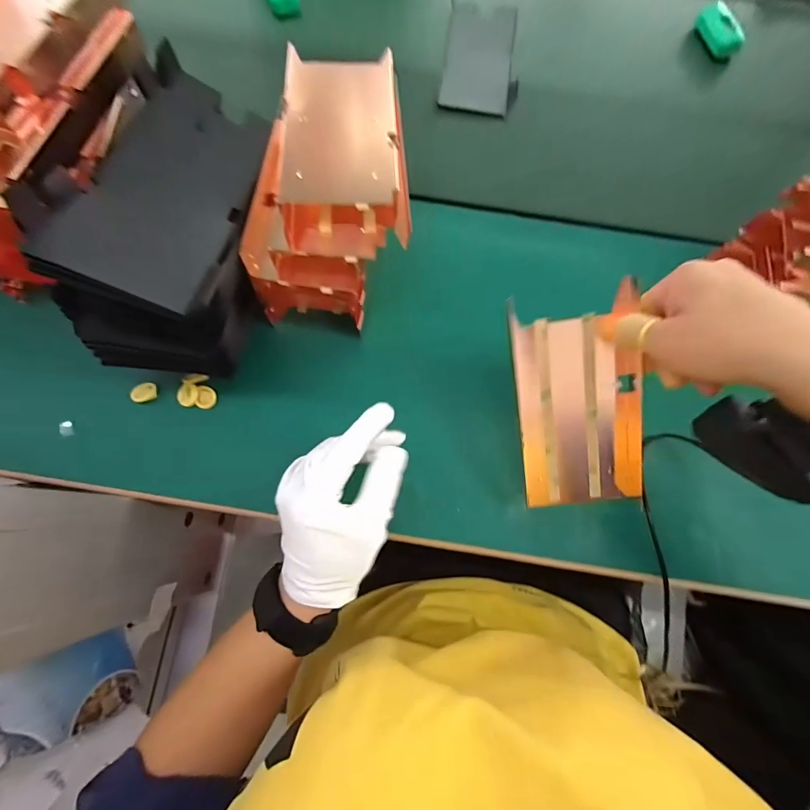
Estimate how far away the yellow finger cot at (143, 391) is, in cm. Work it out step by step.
Endpoints: (129, 393), (158, 393)
Actual size ≈ 2.5 cm
Size in pixels = 158 - 129 = 29 px
Focal length ≈ 390 px
Distance = focal length · actual size / size in pixels = 390 · 2.5 / 29 = 33.6 cm
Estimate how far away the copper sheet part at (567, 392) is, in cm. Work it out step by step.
Endpoints: (572, 317), (590, 501)
Actual size ≈ 13.9 cm
Size in pixels = √((590 - 572)² + (501 - 317)²) = 185 px
Distance = focal length · actual size / size in pixels = 390 · 13.9 / 185 = 29.3 cm
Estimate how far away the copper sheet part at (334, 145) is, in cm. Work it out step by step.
Endpoints: (288, 44), (405, 246)
Actual size ≈ 17.5 cm
Size in pixels = √((405 - 288)² + (246 - 44)²) = 233 px
Distance = focal length · actual size / size in pixels = 390 · 17.5 / 233 = 29.3 cm
